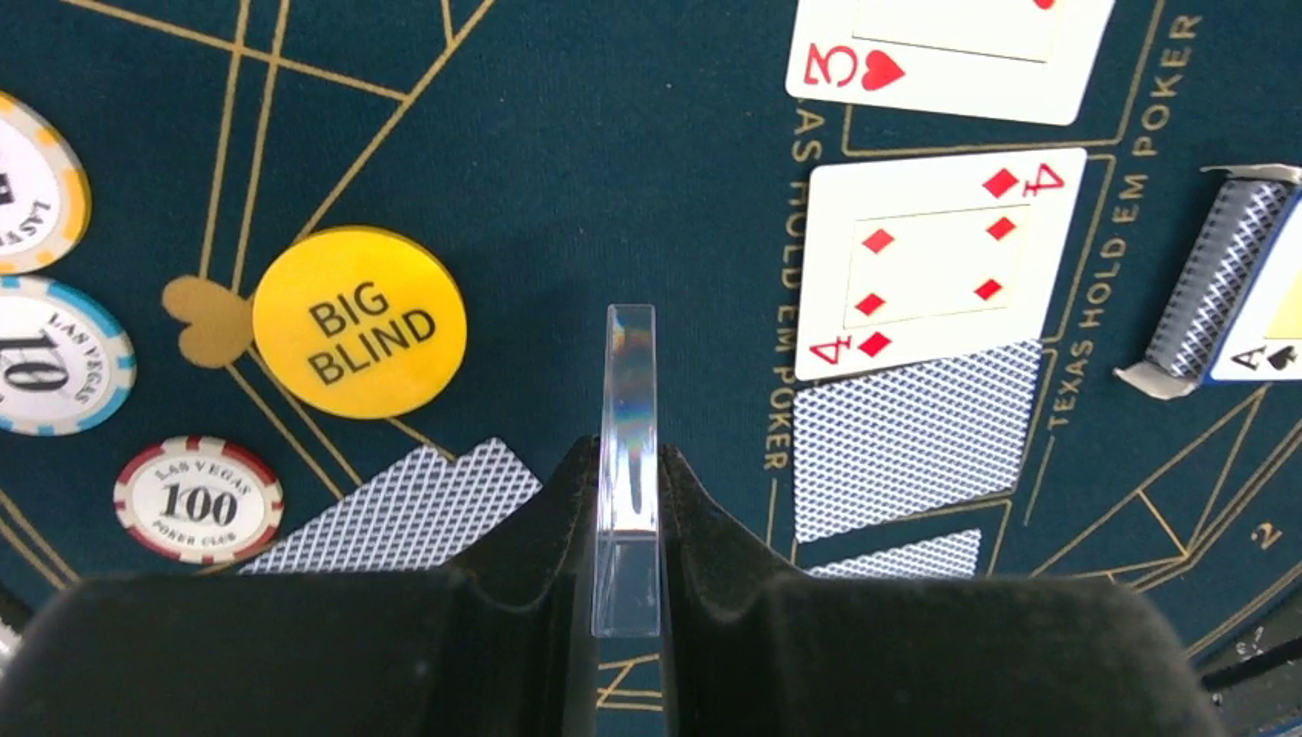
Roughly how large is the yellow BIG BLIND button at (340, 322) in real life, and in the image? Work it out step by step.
Actual size ≈ 5.0 cm
Endpoints: (254, 322), (465, 322)
Size in pixels = 465 − 254 = 211 px
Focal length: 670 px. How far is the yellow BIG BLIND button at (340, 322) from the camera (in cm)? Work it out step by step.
Depth = focal length × actual size / size in pixels = 670 × 5.0 / 211 = 15.9 cm
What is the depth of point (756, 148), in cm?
17.1
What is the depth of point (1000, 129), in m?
0.182
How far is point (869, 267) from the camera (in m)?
0.191
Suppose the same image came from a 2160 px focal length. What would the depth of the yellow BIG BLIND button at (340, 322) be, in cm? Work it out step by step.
Depth = focal length × actual size / size in pixels = 2160 × 5.0 / 211 = 51.2 cm
